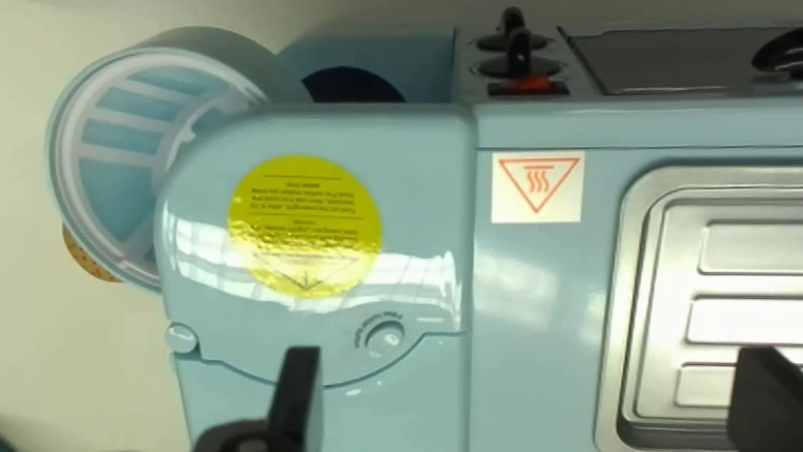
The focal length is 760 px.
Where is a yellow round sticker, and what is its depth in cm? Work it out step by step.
Location: (305, 222)
Edges: (250, 172), (359, 281)
Span in pixels = √((359 - 250)² + (281 - 172)²) = 154 px
Real span ≈ 6.4 cm
Distance from the camera = focal length · real span / span in pixels = 760 · 6.4 / 154 = 31.6 cm
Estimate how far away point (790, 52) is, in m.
0.294
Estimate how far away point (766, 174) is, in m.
0.288
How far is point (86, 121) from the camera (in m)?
0.324
